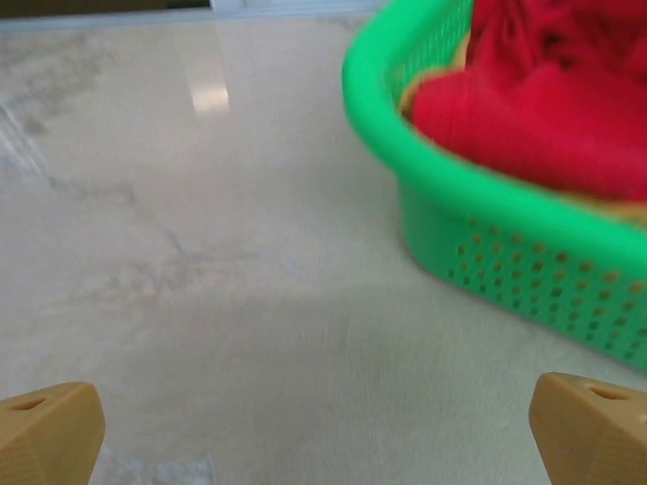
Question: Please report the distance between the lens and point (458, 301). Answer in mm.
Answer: It's about 206mm away.

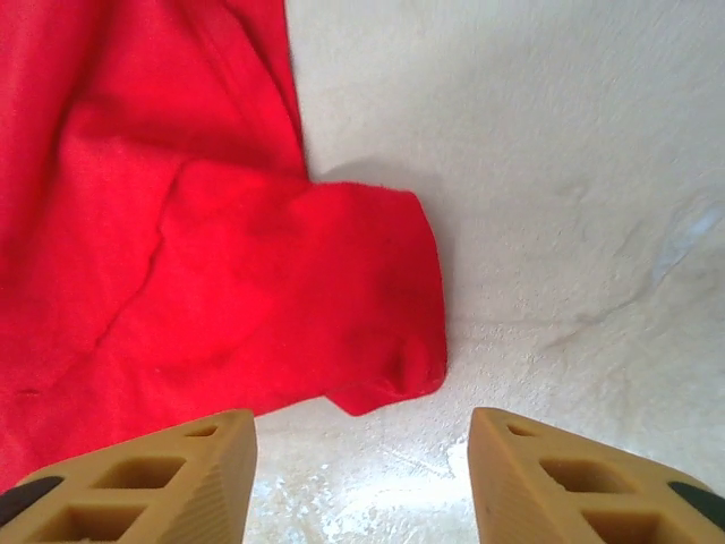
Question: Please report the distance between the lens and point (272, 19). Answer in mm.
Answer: It's about 175mm away.

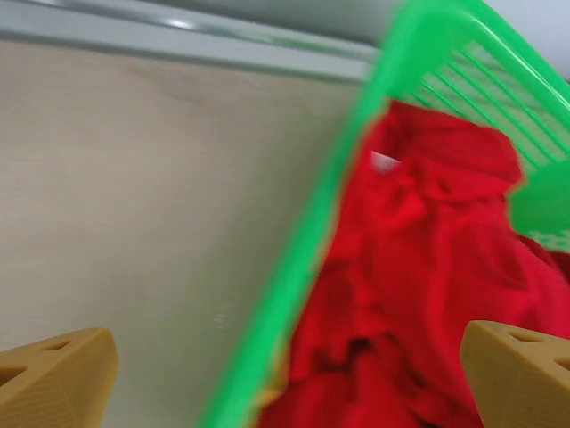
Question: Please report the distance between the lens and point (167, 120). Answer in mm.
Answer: It's about 230mm away.

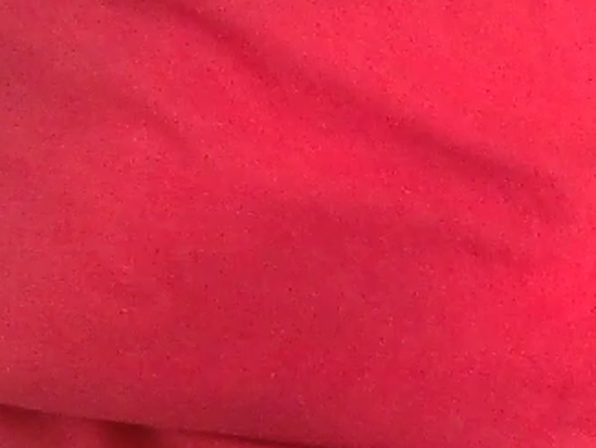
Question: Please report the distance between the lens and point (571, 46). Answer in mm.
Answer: It's about 175mm away.

